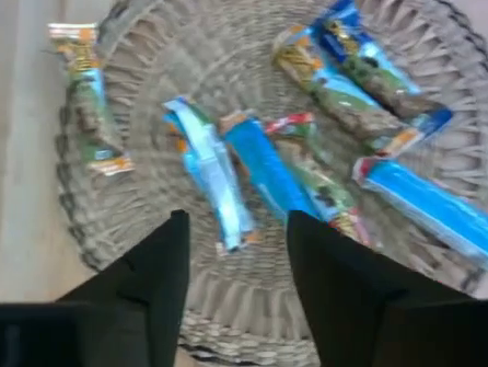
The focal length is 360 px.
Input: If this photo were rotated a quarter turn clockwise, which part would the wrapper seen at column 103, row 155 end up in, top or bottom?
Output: Top
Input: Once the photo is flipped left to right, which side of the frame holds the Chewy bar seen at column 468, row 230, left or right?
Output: Left
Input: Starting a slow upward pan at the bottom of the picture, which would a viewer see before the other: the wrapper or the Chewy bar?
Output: The Chewy bar
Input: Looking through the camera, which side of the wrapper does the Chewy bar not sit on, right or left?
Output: Left
